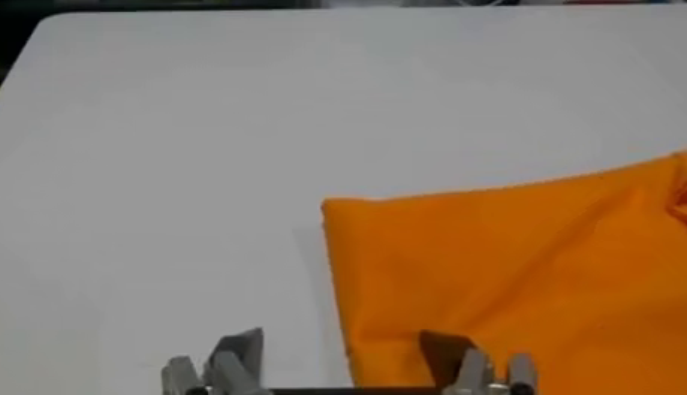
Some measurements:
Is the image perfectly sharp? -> No, it looks a little soft and blurry.
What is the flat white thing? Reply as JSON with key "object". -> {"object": "table"}
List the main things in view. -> Orange cloth, white table, gripper fingers
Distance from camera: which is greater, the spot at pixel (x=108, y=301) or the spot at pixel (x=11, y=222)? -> The spot at pixel (x=11, y=222).
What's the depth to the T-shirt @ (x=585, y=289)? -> 0.258 meters.
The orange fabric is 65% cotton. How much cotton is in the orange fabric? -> The orange fabric is 65% cotton.
